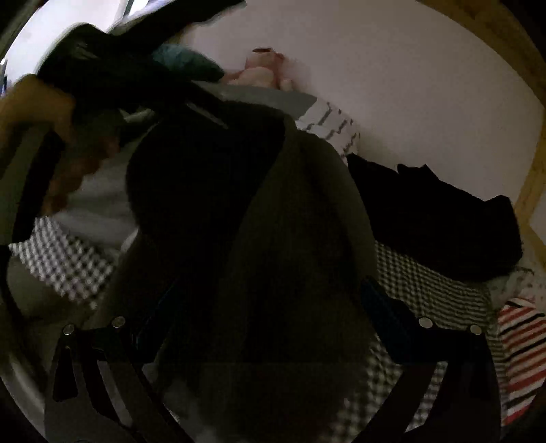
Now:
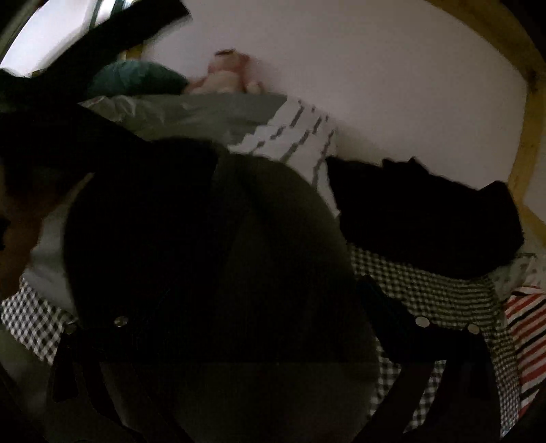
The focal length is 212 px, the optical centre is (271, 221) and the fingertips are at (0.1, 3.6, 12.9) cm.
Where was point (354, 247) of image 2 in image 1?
[373, 238]
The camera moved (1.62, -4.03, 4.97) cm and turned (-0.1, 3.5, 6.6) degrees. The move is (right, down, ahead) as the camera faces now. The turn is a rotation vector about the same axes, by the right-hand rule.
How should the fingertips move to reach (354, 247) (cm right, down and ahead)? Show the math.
Same point in image 1: (373, 238)
Lens distortion: too large to triangulate
Depth ≈ 35.2 cm
Right of the camera ≈ 14.6 cm
Down from the camera ≈ 4.7 cm
Offset = (right, down, depth) - fingertips = (14.6, 4.7, 35.2) - (0.1, 3.6, 12.9) = (14.5, 1.1, 22.3) cm
Between the fingers? no
